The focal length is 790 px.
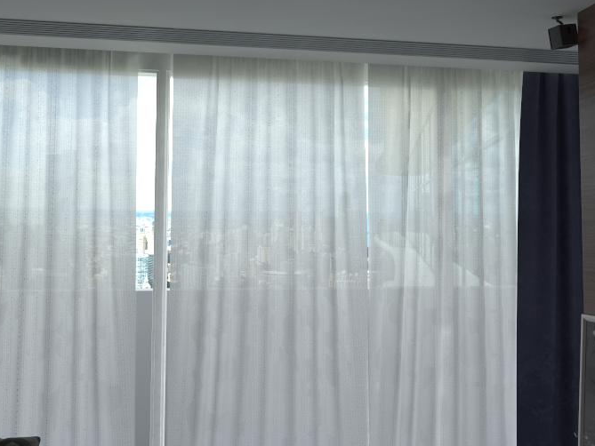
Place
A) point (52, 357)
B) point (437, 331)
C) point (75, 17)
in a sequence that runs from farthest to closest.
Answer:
1. point (437, 331)
2. point (52, 357)
3. point (75, 17)

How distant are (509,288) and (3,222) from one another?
2.87m

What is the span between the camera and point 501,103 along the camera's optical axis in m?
4.70

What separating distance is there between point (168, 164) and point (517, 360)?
232 centimetres

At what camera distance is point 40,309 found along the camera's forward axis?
14.0 ft

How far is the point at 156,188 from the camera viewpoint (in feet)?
14.5

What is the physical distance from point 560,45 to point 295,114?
1.52 metres

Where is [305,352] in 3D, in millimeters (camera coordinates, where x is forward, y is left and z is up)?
(4445, -46, -725)

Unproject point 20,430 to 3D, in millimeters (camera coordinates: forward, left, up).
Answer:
(4190, 1444, -1083)

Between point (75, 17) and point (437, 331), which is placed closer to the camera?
point (75, 17)

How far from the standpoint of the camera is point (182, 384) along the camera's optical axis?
4322 millimetres

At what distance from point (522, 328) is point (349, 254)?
113cm

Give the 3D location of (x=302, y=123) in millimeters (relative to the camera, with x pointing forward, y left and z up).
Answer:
(4495, -31, 570)

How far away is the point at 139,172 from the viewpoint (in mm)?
4445

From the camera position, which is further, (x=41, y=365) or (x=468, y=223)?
(x=468, y=223)

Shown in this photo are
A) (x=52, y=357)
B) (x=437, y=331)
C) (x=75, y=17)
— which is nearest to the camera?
(x=75, y=17)

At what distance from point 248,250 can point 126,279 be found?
678mm

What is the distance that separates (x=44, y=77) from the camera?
4303 millimetres

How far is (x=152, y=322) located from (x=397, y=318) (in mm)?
1370

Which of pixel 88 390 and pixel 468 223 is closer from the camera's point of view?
pixel 88 390

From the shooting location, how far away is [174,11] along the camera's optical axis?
3.51 meters

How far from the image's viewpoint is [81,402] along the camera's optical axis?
4261 mm

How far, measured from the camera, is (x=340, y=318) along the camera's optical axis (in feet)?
14.7
